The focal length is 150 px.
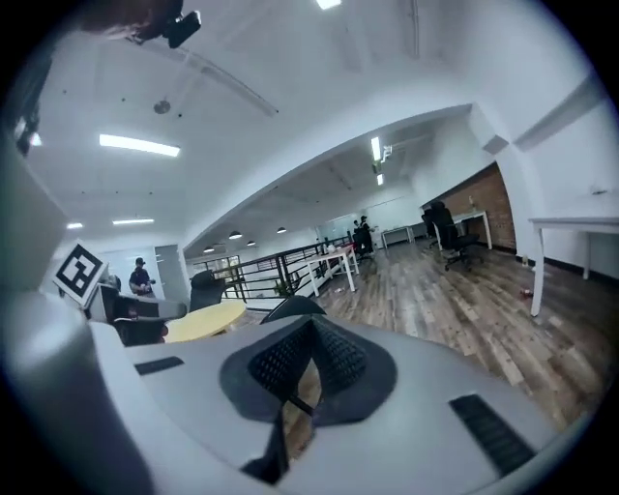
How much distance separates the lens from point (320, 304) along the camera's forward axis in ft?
8.066

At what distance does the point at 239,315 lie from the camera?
2.375 feet

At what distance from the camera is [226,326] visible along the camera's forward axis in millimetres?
620
